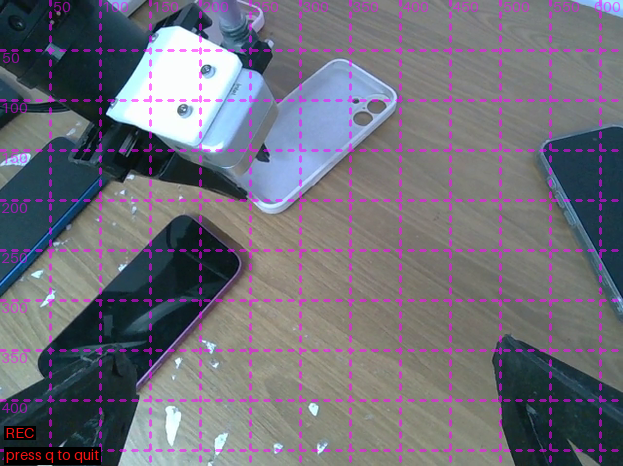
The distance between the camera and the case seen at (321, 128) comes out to 31.9 cm.
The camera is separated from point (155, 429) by 24.2 cm.
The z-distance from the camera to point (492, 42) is 34.6 cm.
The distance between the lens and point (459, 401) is 23.4 cm.
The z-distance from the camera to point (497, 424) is 22.8 cm.
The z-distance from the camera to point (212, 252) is 27.6 cm.
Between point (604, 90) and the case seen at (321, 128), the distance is 23.8 cm.
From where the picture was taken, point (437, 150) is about 30.6 cm away.
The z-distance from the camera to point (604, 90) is 31.5 cm.
